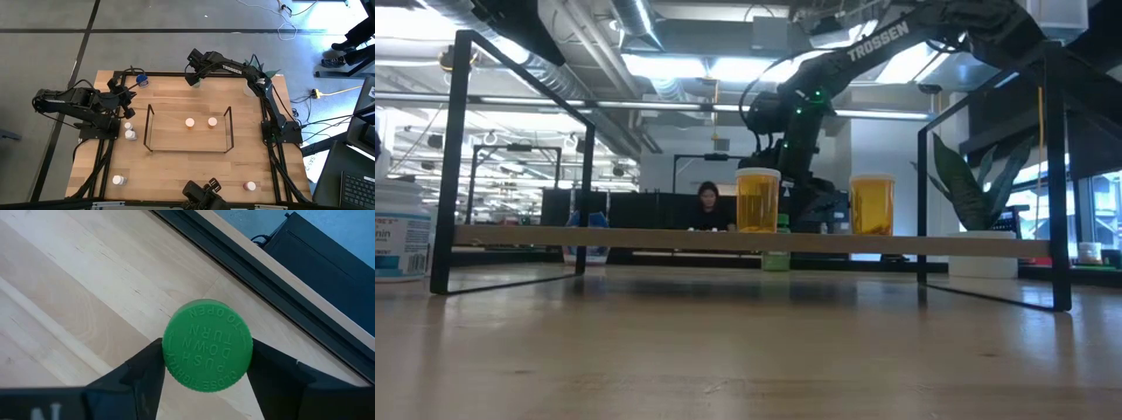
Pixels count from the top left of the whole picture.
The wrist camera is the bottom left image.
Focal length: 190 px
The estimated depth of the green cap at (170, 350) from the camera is 9.2 cm.
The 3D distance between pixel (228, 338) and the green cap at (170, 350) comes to 2.8 cm.
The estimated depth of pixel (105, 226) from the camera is 18.5 cm.
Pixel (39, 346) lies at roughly 19.6 cm from the camera.
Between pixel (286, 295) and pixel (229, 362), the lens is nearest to pixel (229, 362).
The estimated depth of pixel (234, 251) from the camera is 16.1 cm.
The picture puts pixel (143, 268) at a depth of 18.5 cm.
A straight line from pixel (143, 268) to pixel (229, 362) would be 13.1 cm long.
